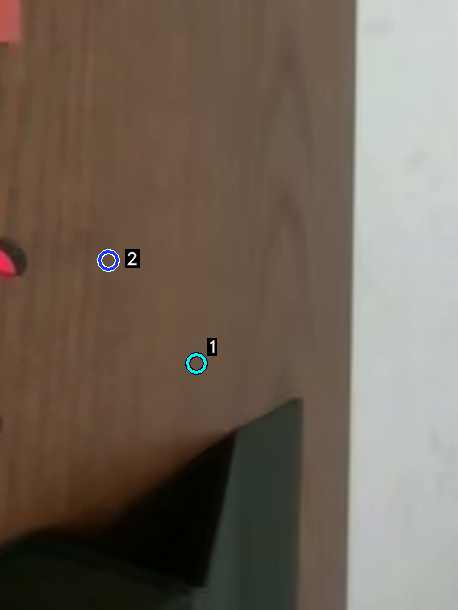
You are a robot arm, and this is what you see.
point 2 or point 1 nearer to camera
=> point 2
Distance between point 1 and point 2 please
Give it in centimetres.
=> about 10cm
